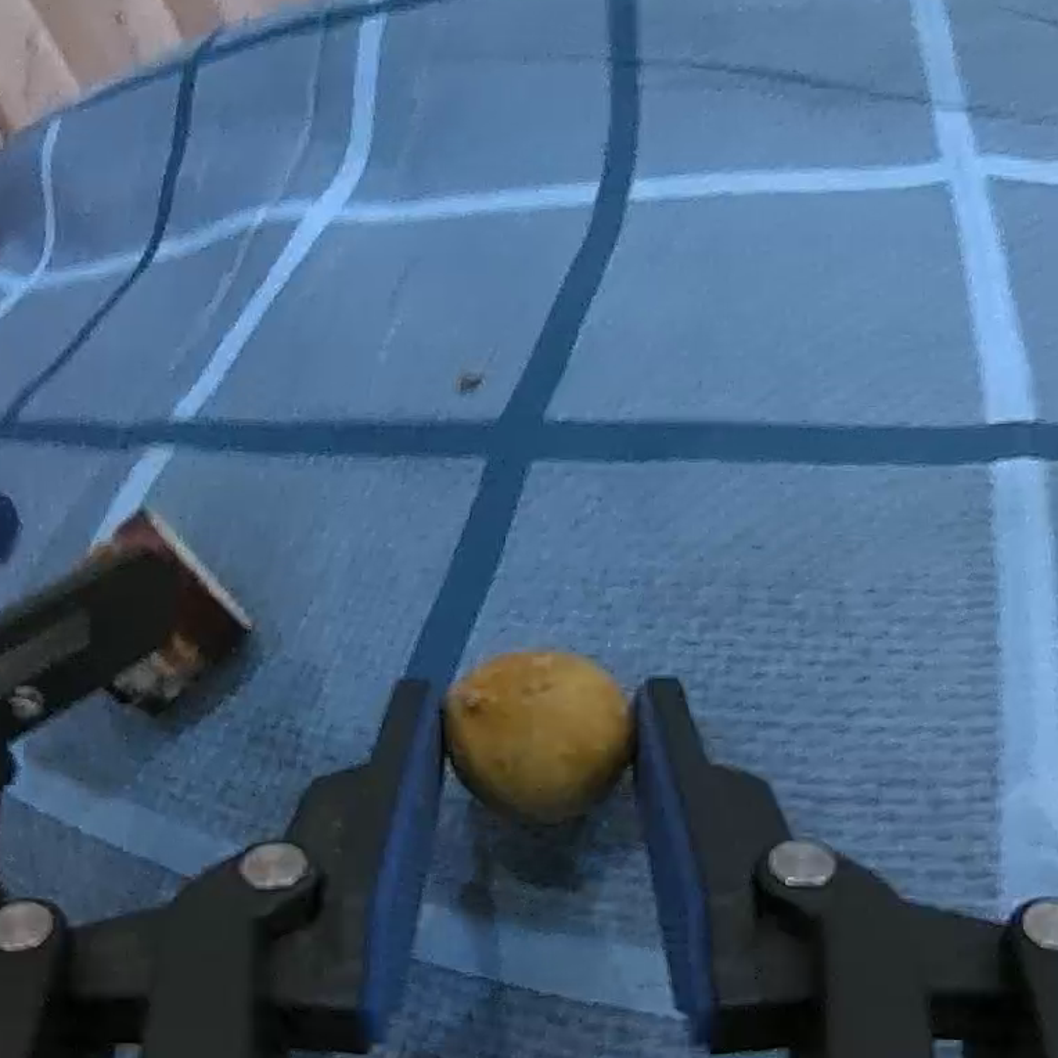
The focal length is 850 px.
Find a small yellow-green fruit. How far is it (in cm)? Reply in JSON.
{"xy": [536, 722], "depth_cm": 10.8}
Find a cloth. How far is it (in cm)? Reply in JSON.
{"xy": [898, 335], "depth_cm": 17.3}
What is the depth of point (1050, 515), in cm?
13.2
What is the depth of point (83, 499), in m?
0.222
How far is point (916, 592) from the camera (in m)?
0.133
